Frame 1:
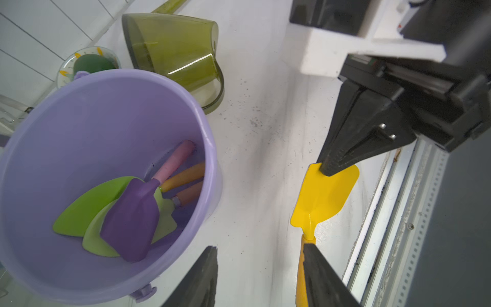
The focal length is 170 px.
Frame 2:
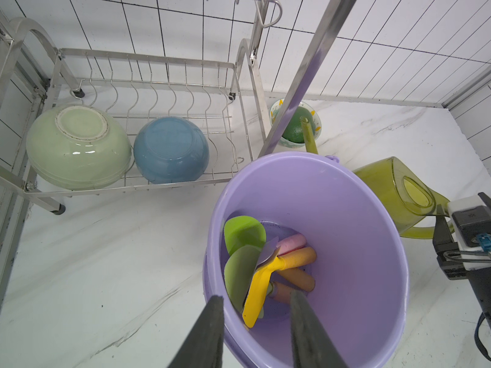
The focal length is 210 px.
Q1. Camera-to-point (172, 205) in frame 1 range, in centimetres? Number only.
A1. 26.2

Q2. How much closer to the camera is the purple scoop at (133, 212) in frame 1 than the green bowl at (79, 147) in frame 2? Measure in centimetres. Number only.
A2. 3.6

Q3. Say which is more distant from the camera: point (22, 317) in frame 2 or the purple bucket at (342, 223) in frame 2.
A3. point (22, 317) in frame 2

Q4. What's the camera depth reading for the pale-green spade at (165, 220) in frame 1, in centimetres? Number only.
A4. 24.4

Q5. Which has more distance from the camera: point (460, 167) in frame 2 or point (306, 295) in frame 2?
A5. point (460, 167) in frame 2

